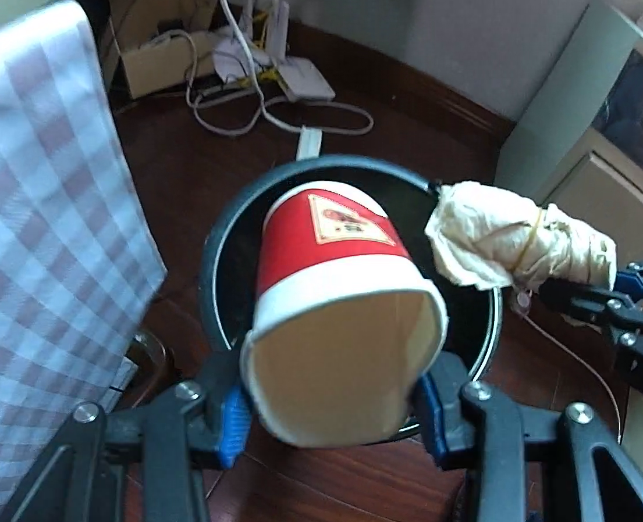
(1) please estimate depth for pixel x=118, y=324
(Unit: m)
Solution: About 0.213m.
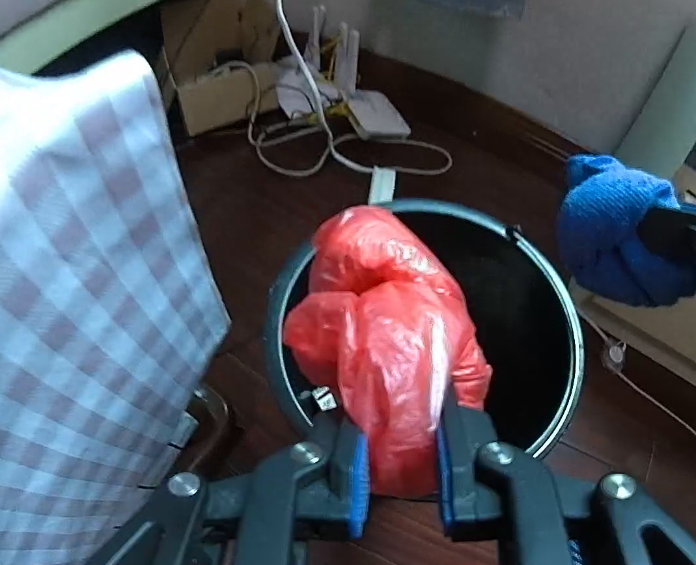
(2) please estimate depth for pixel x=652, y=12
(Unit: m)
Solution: About 0.403m.
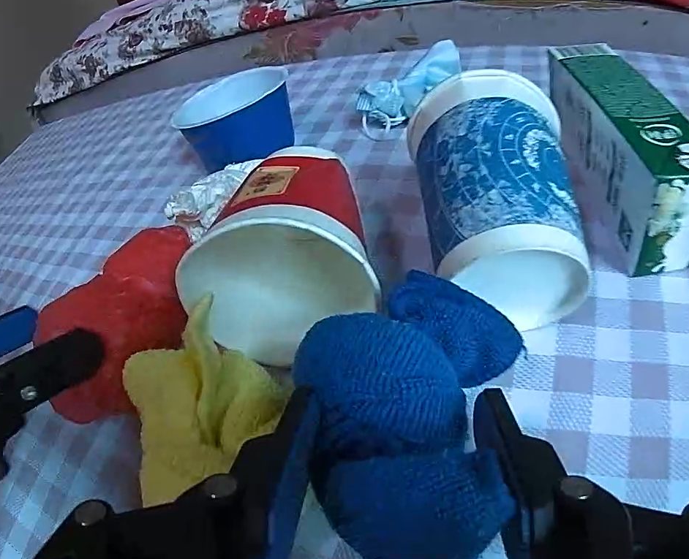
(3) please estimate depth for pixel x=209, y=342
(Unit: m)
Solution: About 0.136m.
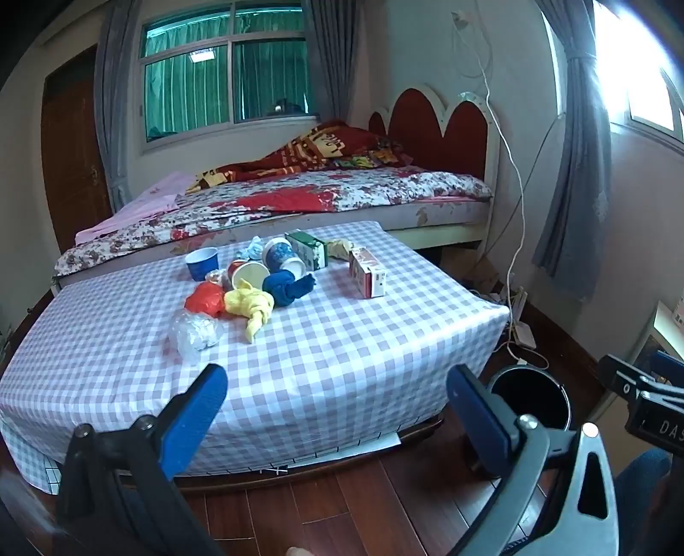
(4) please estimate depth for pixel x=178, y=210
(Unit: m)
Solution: About 0.814m.
